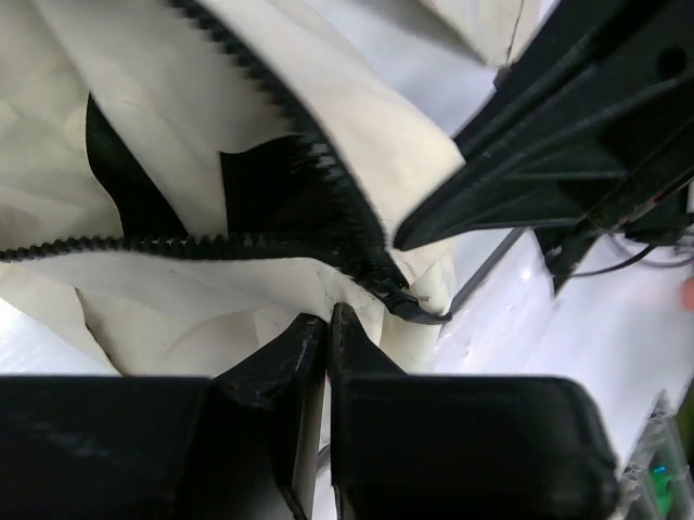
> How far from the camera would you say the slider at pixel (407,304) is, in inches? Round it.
Somewhere near 6 inches.
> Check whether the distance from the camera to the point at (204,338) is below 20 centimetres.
No
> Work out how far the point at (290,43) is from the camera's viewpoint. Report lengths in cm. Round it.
Somewhere near 11 centimetres.
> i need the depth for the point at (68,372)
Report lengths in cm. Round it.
I'd estimate 26 centimetres.
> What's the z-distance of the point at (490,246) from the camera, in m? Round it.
Looks like 0.48 metres.
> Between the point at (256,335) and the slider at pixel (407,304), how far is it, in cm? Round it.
approx 18 centimetres
